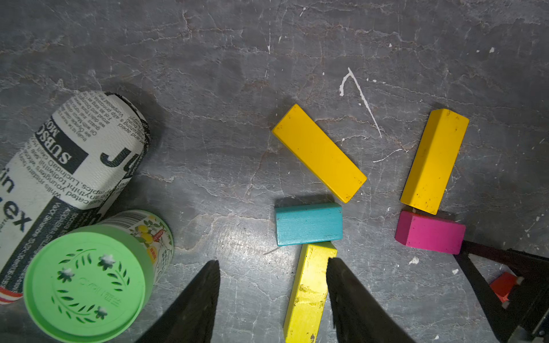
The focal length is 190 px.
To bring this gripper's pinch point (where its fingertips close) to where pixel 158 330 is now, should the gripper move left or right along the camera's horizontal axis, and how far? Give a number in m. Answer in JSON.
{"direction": "left", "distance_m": 0.035}

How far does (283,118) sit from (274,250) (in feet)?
0.381

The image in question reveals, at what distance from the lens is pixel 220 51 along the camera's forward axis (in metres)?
0.167

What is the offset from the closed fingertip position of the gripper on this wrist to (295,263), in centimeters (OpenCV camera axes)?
(2.2, 4.1, 9.3)

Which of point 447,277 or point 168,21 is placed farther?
point 447,277

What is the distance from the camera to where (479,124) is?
20.0 centimetres

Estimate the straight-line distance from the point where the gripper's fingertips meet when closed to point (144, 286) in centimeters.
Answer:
8.8

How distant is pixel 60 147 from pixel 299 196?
179 millimetres

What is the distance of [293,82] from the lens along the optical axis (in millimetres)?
176

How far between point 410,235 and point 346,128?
0.112 metres

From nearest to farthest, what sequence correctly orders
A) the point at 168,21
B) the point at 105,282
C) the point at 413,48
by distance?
the point at 105,282, the point at 168,21, the point at 413,48

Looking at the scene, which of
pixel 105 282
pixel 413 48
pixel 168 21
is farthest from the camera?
pixel 413 48

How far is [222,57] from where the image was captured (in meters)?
0.167

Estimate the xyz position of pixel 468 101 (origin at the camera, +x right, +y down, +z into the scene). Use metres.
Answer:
(0.200, -0.060, 0.197)

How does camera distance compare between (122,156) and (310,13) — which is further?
(310,13)

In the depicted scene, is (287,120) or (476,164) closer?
(287,120)

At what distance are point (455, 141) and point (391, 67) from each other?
0.089 metres

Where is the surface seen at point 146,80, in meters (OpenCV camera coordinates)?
(-0.107, -0.066, 0.162)

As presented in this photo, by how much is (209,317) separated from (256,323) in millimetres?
133

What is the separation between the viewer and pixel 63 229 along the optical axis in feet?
0.419

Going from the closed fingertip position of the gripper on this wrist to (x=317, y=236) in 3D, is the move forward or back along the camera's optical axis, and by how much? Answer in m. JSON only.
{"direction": "forward", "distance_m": 0.078}

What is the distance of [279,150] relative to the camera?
0.587ft

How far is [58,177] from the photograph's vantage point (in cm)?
12.4

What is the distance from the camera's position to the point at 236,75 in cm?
17.0

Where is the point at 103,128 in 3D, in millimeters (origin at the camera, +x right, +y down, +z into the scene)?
(-115, -22, 129)

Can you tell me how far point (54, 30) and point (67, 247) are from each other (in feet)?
0.524

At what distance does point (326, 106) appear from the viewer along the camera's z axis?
181mm
